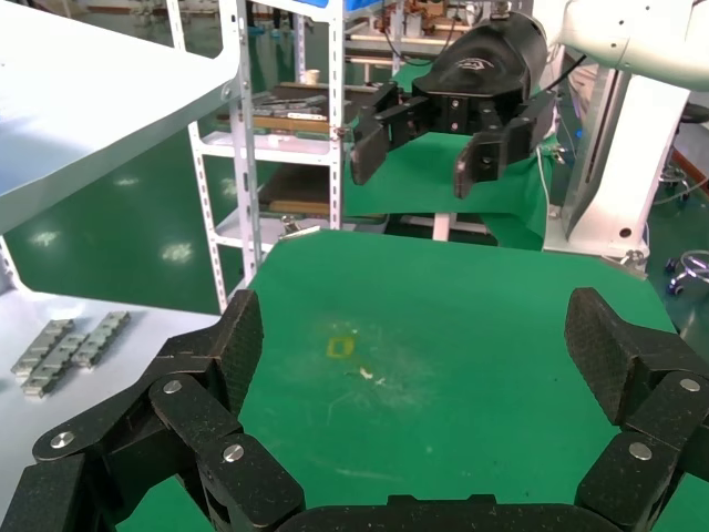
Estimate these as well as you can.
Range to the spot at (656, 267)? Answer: 230.7 cm
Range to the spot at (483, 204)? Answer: 143.5 cm
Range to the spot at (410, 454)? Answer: 47.2 cm
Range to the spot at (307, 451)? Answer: 47.3 cm
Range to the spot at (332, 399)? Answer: 52.8 cm
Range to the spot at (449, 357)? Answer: 58.6 cm
